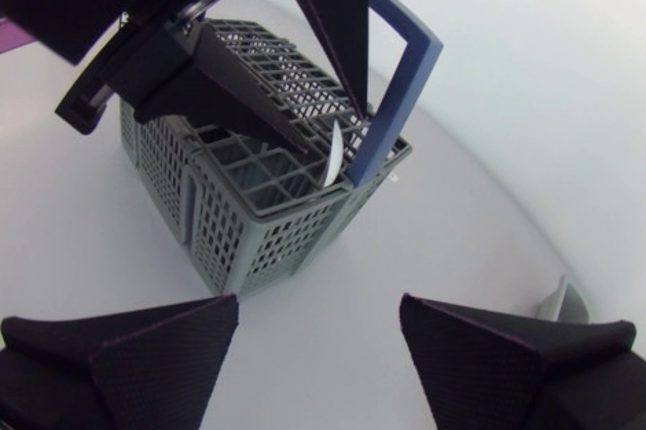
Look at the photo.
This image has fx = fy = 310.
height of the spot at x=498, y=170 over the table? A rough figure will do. 15 mm
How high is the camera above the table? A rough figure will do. 227 mm
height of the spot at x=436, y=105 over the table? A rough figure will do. 27 mm
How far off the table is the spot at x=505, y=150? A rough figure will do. 58 mm
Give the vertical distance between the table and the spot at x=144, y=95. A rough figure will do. 163 mm
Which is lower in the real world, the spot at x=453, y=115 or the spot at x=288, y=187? the spot at x=453, y=115
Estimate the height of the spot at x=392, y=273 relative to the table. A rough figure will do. 0 mm
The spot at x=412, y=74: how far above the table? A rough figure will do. 188 mm
